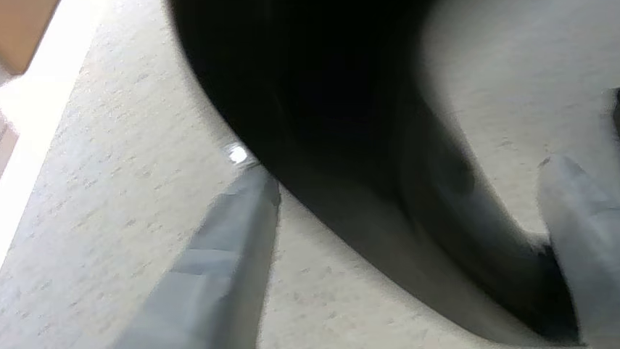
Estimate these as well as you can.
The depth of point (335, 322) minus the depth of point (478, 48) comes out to -7 cm.
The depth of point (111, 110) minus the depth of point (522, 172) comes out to 9 cm.
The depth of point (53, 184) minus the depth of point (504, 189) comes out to 7 cm.
